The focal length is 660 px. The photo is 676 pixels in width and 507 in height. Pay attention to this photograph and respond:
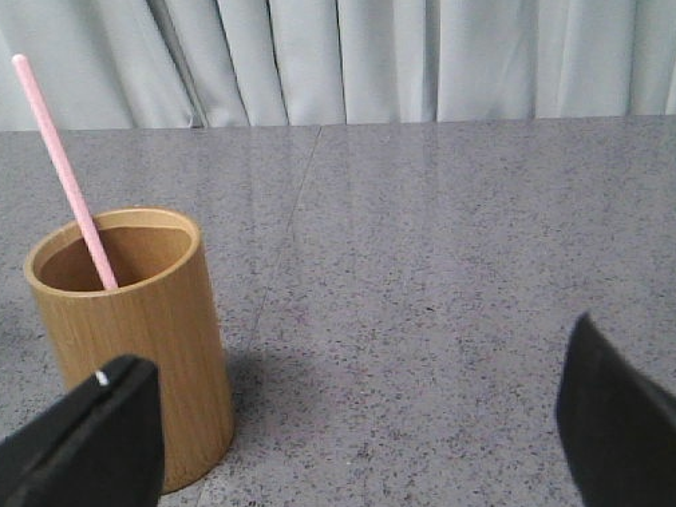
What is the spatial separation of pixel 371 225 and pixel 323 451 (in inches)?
9.82

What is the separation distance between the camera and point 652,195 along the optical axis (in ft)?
1.937

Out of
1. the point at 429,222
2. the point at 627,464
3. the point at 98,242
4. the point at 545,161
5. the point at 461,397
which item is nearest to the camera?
the point at 627,464

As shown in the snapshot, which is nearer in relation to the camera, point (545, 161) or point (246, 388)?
point (246, 388)

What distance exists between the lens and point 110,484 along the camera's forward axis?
9.7 cm

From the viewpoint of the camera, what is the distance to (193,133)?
0.795 metres

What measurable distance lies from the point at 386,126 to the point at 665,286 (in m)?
0.386

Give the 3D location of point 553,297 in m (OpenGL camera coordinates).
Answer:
(0.155, -0.031, -0.476)

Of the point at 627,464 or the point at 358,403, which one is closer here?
the point at 627,464

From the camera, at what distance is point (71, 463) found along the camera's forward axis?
8.6 centimetres

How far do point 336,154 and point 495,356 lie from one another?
1.149ft

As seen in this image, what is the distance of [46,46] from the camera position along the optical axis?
2.531 feet

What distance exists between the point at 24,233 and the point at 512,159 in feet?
1.564

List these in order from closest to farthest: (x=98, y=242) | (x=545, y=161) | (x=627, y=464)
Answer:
1. (x=627, y=464)
2. (x=98, y=242)
3. (x=545, y=161)

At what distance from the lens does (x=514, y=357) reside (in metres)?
0.427

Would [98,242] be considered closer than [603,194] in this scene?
Yes

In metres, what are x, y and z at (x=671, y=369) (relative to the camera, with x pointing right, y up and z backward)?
(0.204, -0.071, -0.409)

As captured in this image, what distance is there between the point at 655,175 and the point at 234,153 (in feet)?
1.421

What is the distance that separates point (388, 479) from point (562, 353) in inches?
5.83

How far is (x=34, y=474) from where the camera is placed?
79 mm

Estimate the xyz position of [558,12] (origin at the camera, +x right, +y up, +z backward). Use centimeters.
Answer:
(24.0, 26.2, -70.7)

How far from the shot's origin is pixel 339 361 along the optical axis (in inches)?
17.13

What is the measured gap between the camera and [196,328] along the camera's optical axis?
12.81 inches
